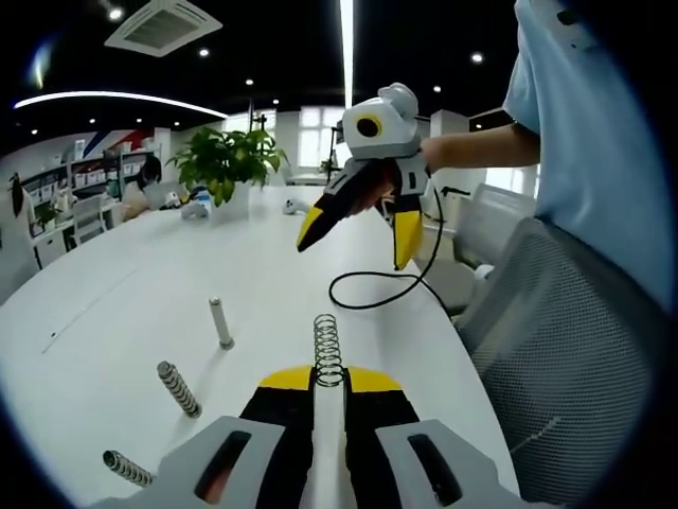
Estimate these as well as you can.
Tell me how far into the scene the plant near (225, 161) sits, measured from the camera. 57.5 cm
what is distance between the plant near (225, 161) and the bare pin near (220, 322) 57.7 cm
Which is closer: the spot at (242, 155), the bare pin near (220, 322)? The bare pin near (220, 322)
Checking: how far is the spot at (376, 188) from my camera right now? 25.8 cm
which of the spot at (180, 319) and the spot at (233, 99) does the camera see from farther away The spot at (233, 99)
From the camera, how far is the spot at (332, 161)? 279.0 cm
The spot at (498, 151) or the spot at (354, 259): which one is nearer the camera? The spot at (498, 151)
